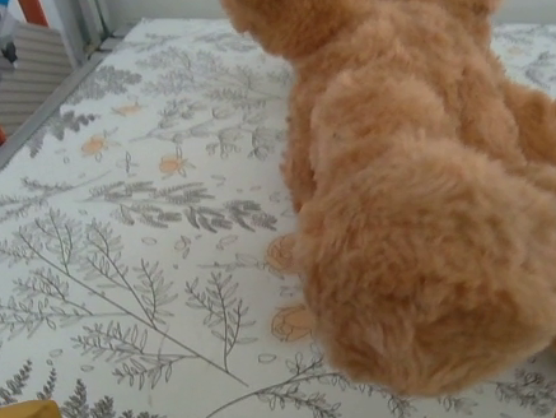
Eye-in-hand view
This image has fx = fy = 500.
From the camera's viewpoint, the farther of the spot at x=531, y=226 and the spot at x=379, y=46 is the spot at x=379, y=46.
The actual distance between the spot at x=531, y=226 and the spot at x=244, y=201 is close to 18.3 cm.
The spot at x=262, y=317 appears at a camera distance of 21.2 cm.
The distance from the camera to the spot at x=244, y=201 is 27.0 cm.
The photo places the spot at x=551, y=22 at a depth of 46.5 cm.
